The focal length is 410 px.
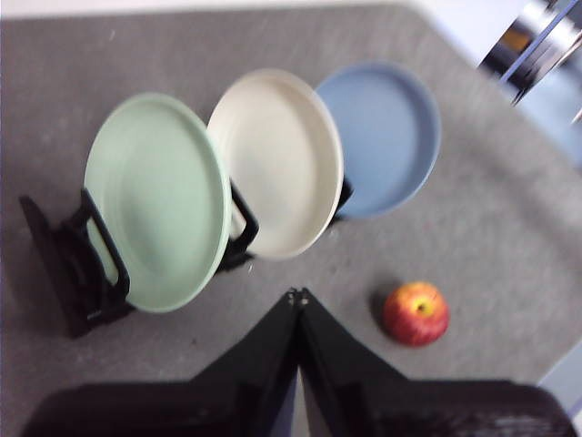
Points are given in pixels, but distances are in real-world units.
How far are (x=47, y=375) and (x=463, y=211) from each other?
0.593 m

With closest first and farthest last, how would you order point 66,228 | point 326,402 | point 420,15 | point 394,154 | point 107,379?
1. point 326,402
2. point 107,379
3. point 66,228
4. point 394,154
5. point 420,15

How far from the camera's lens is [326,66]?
0.757 meters

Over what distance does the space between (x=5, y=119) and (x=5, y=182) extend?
91 millimetres

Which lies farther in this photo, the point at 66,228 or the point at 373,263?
the point at 373,263

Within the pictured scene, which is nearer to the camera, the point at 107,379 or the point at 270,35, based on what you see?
the point at 107,379

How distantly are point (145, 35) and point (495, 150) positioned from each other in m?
0.645

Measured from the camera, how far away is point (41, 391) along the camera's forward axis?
14.47 inches

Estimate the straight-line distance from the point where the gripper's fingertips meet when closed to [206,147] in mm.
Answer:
254

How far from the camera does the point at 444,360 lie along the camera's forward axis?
517 mm

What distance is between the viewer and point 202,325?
1.454 feet

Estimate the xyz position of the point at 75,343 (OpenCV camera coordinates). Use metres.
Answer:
(-0.213, 0.119, 0.396)

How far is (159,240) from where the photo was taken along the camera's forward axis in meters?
0.399

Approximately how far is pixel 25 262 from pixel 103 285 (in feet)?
0.292

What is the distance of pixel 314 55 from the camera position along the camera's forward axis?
761 mm

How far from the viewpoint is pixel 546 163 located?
0.818 meters

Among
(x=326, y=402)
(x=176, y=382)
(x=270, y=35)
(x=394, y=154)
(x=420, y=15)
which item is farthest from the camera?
(x=420, y=15)

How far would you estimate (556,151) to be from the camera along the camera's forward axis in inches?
33.61

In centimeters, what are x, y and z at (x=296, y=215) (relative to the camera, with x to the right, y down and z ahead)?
(-0.1, -0.4, 41.5)

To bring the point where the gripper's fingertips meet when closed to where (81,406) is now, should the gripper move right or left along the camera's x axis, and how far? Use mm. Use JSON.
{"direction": "left", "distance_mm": 28}

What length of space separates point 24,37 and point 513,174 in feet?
2.661

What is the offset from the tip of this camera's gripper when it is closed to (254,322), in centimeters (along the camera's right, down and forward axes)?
(-4.9, 8.9, 32.9)

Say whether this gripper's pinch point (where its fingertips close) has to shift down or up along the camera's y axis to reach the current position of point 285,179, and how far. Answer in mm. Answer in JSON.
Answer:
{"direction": "up", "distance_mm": 68}

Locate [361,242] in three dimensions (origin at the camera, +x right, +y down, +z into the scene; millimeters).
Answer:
(88, 33, 571)

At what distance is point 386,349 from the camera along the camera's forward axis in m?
0.500

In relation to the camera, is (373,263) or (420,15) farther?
(420,15)

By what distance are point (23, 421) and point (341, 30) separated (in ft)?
2.635
